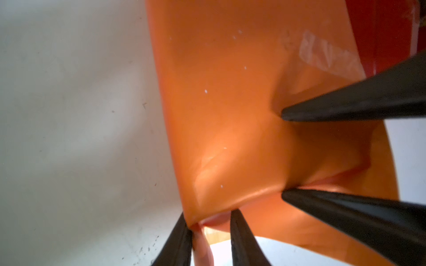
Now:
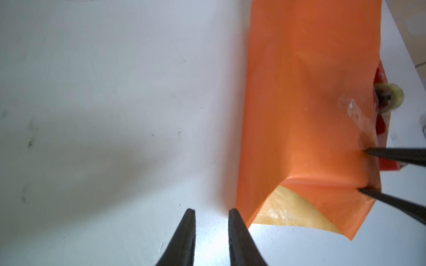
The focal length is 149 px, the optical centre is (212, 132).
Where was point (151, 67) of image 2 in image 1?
[100, 35]
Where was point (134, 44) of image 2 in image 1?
[76, 12]
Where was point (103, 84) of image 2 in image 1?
[49, 66]
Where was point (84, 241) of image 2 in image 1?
[56, 232]
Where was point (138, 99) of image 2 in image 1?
[90, 75]
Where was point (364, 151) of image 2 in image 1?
moved
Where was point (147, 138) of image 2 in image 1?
[107, 117]
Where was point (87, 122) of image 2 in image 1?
[38, 110]
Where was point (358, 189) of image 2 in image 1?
moved
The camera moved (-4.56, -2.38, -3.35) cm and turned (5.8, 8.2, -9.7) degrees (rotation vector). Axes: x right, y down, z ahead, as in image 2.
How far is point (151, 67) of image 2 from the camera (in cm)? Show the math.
Match in image 1: (100, 35)
Lens distortion: small, but non-square pixels can throw off triangulation
Estimated depth ~ 17.5 cm
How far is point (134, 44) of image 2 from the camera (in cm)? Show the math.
Match in image 1: (76, 12)
Lens distortion: small, but non-square pixels can throw off triangulation
Estimated depth ~ 17.4 cm
